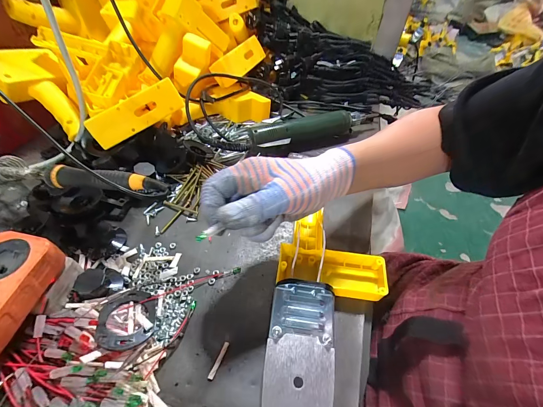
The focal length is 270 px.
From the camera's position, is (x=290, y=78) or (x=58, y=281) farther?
(x=290, y=78)

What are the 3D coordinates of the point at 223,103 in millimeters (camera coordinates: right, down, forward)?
(-85, -175, 469)

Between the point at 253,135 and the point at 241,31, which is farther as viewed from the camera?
the point at 241,31

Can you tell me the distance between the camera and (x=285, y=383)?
22.2 cm

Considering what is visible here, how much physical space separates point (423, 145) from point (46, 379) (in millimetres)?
431

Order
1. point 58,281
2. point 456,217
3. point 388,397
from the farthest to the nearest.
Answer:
point 456,217 > point 388,397 > point 58,281

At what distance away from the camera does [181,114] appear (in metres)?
0.417

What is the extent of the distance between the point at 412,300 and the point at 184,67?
1.656 ft

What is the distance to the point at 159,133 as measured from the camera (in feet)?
1.318

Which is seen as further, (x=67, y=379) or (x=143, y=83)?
(x=143, y=83)

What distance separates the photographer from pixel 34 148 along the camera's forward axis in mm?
443

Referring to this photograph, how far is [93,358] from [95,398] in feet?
0.098

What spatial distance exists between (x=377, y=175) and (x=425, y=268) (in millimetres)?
219

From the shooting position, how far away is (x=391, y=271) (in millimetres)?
453

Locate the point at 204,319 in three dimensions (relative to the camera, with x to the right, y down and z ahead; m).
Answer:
(-0.068, 0.118, 0.273)

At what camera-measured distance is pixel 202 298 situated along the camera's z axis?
0.287m

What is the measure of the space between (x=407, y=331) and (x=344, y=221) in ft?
0.482

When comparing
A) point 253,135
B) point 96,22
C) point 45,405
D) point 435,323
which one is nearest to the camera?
point 45,405

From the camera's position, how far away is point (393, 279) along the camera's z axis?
441mm

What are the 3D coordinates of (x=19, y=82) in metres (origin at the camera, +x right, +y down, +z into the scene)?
(-0.368, -0.177, 0.391)

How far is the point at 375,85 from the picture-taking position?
59.8cm

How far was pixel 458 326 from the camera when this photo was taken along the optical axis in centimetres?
28.6

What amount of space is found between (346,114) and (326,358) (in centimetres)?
39.5
